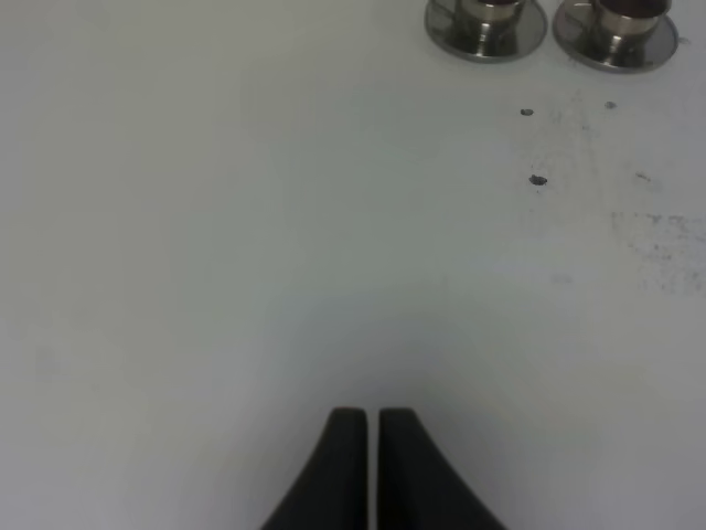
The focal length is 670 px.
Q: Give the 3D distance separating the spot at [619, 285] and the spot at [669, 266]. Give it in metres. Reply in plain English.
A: As the crow flies, the spot at [619, 285] to the spot at [669, 266] is 0.033 metres.
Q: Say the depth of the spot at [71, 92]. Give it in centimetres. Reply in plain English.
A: The camera sees the spot at [71, 92] at a depth of 43.9 centimetres.
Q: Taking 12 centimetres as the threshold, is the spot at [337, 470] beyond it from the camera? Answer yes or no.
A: no
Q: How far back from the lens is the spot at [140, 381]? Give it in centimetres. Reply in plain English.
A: The spot at [140, 381] appears at a camera distance of 32.8 centimetres.
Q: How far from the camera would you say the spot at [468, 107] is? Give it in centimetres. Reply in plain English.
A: The distance between the lens and the spot at [468, 107] is 44.4 centimetres.
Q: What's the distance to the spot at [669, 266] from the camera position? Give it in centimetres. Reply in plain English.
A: The camera is separated from the spot at [669, 266] by 37.7 centimetres.
